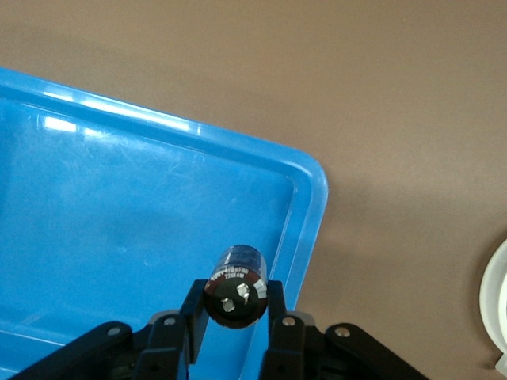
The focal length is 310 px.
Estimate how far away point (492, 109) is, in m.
0.291
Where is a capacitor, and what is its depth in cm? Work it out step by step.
Position in the image: (235, 295)
Opposite edges: (204, 286), (266, 286)
Apparent size = 266 - 204 = 62 px
Real size ~ 2.9 cm
Depth = focal length * real size / apparent size = 310 * 2.9 / 62 = 14.5 cm
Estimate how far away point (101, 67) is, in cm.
27.3
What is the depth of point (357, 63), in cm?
28.2
